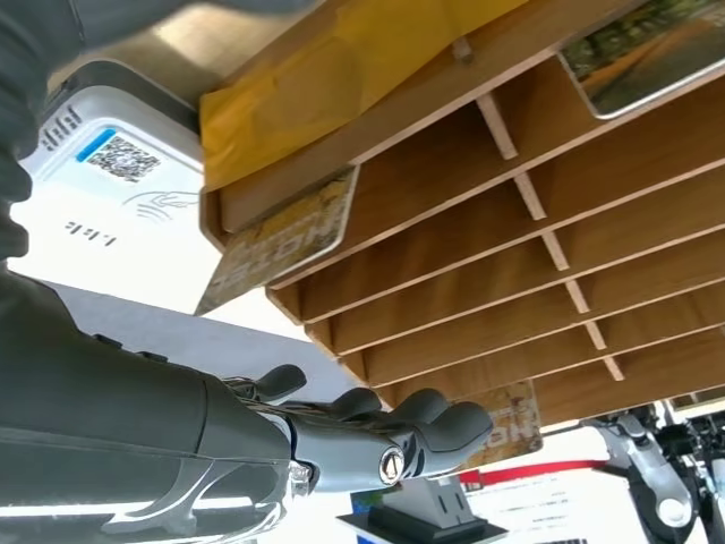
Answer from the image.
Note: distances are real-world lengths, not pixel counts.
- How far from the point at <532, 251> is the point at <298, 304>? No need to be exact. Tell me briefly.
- Straight line: 9 cm.
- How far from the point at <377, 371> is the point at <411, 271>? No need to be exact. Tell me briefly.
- Straight line: 6 cm.
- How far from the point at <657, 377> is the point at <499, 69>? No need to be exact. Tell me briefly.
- Straight line: 15 cm.
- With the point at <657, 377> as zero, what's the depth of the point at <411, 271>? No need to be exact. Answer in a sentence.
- That's about -3 cm.
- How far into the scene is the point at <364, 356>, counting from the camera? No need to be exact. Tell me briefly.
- Somewhere near 23 cm.
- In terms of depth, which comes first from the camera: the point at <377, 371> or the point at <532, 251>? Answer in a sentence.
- The point at <532, 251> sits closer.
